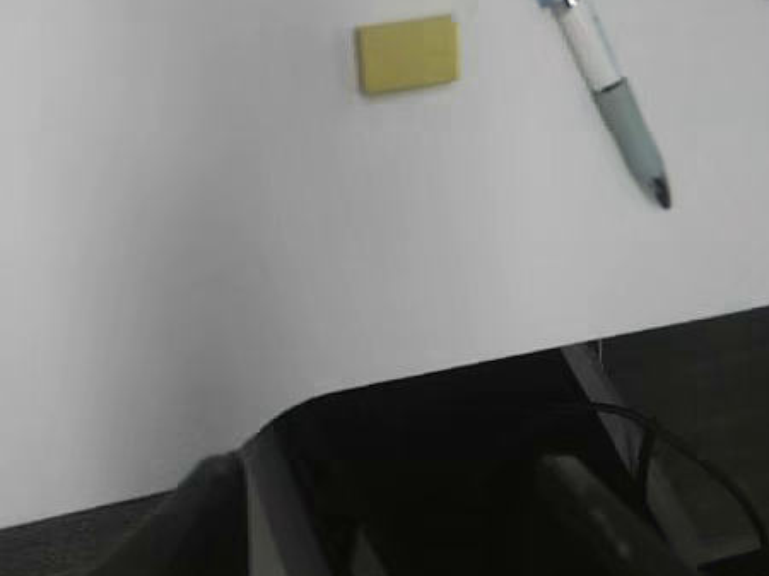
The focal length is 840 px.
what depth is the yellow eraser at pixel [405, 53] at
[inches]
10.5 in

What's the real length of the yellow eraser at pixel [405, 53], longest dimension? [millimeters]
32 mm

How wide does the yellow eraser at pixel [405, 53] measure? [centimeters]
2.0 cm

